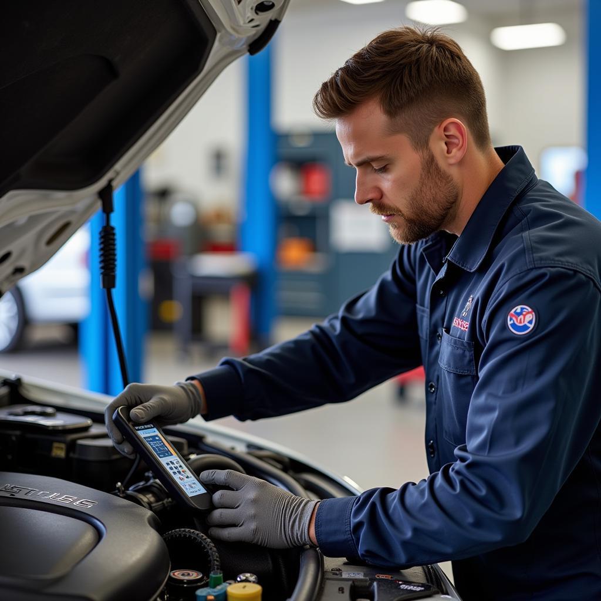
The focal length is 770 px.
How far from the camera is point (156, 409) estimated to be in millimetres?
1354

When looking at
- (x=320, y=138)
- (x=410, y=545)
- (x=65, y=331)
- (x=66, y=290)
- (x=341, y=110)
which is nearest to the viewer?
(x=410, y=545)

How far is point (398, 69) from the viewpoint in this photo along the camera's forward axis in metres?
1.23

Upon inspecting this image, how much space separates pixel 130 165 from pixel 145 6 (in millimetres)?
415

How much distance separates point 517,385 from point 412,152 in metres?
0.43

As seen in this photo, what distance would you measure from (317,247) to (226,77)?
8.14 ft

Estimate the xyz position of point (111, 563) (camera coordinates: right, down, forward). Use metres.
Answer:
(-0.22, 0.30, 0.88)

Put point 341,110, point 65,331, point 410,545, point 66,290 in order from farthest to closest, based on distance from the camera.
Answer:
point 65,331 > point 66,290 > point 341,110 > point 410,545

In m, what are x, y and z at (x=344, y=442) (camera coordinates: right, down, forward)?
(0.23, 0.75, 4.09)

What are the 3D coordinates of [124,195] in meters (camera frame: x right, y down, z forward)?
(-0.88, -0.52, 3.88)

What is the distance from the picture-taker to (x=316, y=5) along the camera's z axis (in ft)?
27.1

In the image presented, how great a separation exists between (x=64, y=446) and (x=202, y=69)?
2.30 feet

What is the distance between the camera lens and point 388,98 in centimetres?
121

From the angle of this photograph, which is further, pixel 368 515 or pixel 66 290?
pixel 66 290

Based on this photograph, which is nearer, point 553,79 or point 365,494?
point 365,494

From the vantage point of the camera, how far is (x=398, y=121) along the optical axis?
3.97 feet

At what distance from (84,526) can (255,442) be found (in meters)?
0.68

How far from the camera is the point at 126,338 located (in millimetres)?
4109

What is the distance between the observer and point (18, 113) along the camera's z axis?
44.6 inches

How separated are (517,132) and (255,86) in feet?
13.3

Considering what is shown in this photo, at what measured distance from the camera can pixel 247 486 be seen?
1142mm

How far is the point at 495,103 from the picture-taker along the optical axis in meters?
8.95

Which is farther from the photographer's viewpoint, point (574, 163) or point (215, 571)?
point (574, 163)
